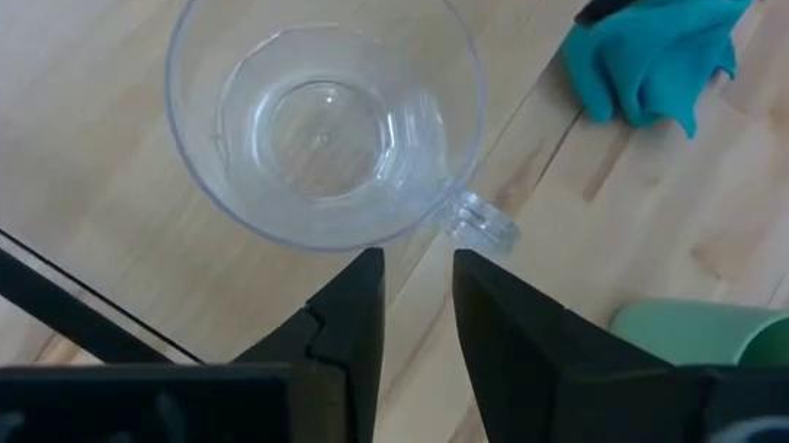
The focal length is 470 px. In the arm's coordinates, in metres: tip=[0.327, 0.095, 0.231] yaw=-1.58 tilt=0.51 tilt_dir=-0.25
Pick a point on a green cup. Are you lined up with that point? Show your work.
Green cup: at (695, 333)
Where the gripper would land: (377, 263)
Offset right in the picture ≈ 0.188 m
Offset up in the picture ≈ -0.040 m
Picture right, in the arm's axes = (cos(yaw), sin(yaw)) = (cos(-1.58), sin(-1.58)) = (-0.009, -1.000)
Picture up, in the arm's axes = (-sin(yaw), cos(yaw)) = (1.000, -0.009)
Move = offset right * picture right + offset up * picture up = 0.188 * (-0.009, -1.000) + (-0.040) * (1.000, -0.009) = (-0.042, -0.188) m
Target = tip + move = (0.327, 0.095) + (-0.042, -0.188) = (0.285, -0.093) m
Distance to move = sqrt((-0.042)^2 + (-0.188)^2) = 0.193 m
Lined up (within 0.02 m)? 0.193 >= 0.02, so no
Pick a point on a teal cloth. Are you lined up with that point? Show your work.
Teal cloth: at (642, 60)
Where the gripper would land: (377, 263)
Offset right in the picture ≈ 0.191 m
Offset up in the picture ≈ 0.134 m
Picture right, in the arm's axes = (cos(yaw), sin(yaw)) = (cos(-1.58), sin(-1.58)) = (-0.009, -1.000)
Picture up, in the arm's axes = (-sin(yaw), cos(yaw)) = (1.000, -0.009)
Move = offset right * picture right + offset up * picture up = 0.191 * (-0.009, -1.000) + 0.134 * (1.000, -0.009) = (0.132, -0.192) m
Target = tip + move = (0.327, 0.095) + (0.132, -0.192) = (0.459, -0.097) m
Distance to move = sqrt(0.132^2 + (-0.192)^2) = 0.233 m
Lined up (within 0.02 m)? 0.233 >= 0.02, so no
